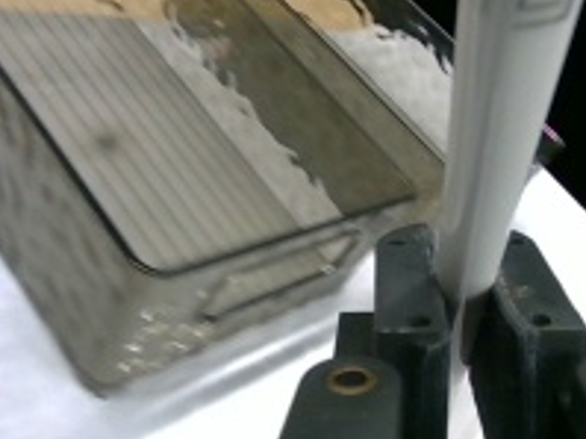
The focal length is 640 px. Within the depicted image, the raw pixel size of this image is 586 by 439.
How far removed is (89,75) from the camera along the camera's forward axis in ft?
1.27

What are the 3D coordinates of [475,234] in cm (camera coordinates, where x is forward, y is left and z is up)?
(7.5, -2.2, -0.2)

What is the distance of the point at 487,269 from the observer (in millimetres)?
81

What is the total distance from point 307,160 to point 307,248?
98 mm

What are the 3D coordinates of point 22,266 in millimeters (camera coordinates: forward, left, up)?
(271, 105, -19)

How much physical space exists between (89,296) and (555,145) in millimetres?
327

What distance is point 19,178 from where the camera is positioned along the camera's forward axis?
25.4 centimetres

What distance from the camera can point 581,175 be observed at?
1.08 meters

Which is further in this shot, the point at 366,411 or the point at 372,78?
the point at 372,78

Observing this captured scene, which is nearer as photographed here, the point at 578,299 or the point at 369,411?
the point at 369,411

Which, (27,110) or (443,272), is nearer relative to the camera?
(443,272)

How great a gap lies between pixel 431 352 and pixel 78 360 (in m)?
0.21

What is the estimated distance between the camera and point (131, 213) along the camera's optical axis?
12.86 inches

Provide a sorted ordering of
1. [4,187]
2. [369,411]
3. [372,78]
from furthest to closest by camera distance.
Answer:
[372,78] > [4,187] > [369,411]

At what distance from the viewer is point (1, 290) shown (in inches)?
10.75

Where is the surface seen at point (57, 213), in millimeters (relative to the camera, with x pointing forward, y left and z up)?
(239, 80, 2)

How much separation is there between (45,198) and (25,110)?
31 millimetres

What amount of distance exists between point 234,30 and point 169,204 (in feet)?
0.36

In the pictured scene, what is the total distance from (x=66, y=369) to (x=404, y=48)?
365 mm

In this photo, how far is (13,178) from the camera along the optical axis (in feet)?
0.84

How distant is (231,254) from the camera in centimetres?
22.8

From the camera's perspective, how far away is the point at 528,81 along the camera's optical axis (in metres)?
0.06

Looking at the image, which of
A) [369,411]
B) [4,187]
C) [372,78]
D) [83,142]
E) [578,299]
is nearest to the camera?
[369,411]
